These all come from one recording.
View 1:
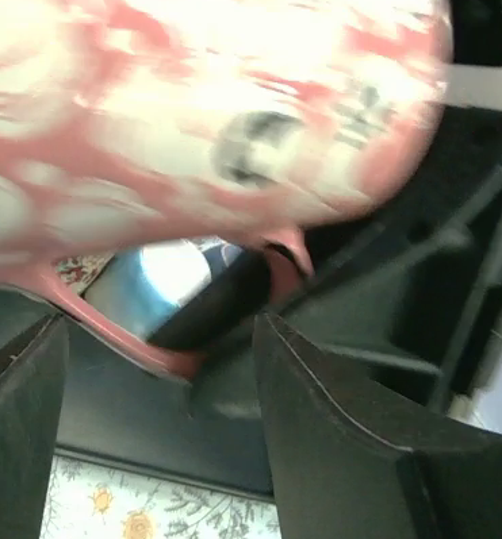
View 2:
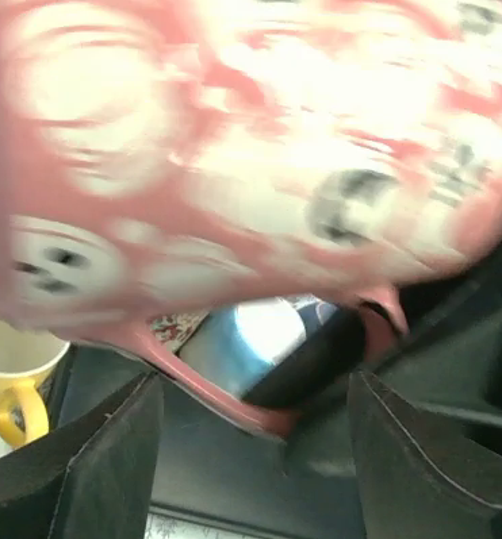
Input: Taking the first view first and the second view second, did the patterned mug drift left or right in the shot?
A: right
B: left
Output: A
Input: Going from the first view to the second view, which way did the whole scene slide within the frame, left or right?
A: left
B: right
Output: B
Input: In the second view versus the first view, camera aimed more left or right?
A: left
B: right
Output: A
